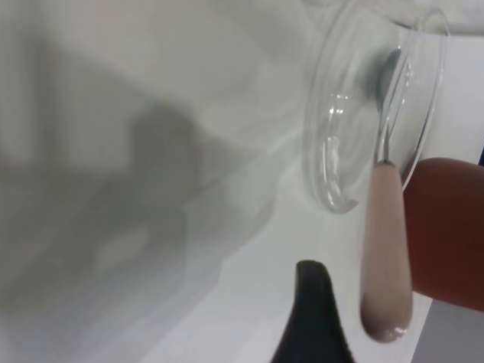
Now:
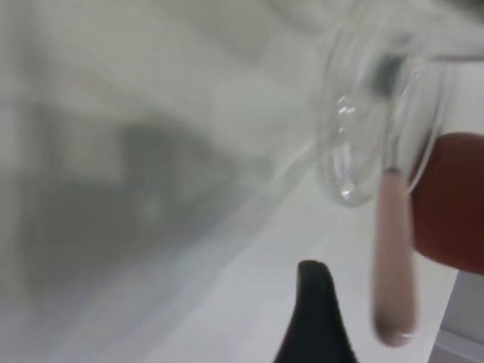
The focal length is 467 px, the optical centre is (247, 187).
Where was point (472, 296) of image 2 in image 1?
[442, 338]
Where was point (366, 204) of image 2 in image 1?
[351, 210]
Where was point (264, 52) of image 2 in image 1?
[259, 13]
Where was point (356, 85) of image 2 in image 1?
[349, 79]
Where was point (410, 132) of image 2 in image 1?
[396, 145]
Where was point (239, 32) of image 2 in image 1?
out of view
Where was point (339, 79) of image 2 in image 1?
[332, 67]
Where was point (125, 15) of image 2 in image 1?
out of view
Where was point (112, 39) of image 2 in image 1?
out of view
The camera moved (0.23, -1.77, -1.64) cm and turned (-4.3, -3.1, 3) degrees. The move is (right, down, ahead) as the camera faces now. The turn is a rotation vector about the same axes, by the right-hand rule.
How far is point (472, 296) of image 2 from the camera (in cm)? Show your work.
Same point in image 1: (442, 338)
Lens distortion: small
Without the rotation = (442, 338) rotated by (4.3, 3.1, -3) degrees = (475, 292)
Shift in y = 292 - 296 = -4 px, too small to triangulate
Depth by eye ≈ 155.4 cm
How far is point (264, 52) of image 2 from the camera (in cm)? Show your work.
Same point in image 1: (259, 13)
Lens distortion: small
Without the rotation = (259, 13) rotated by (4.3, 3.1, -3) degrees = (275, -30)
Shift in y = -30 - 52 = -82 px
Pixels from centre = -30 - 187 = -217 px
Depth = (focal length * move down - pixels from centre * move ahead) / shift = (467 * (-1.77) - (-217) * (-1.64)) / (-82) = (-826.59 - 355.88) / (-82) = -1182.47 / (-82) = 14.4 cm
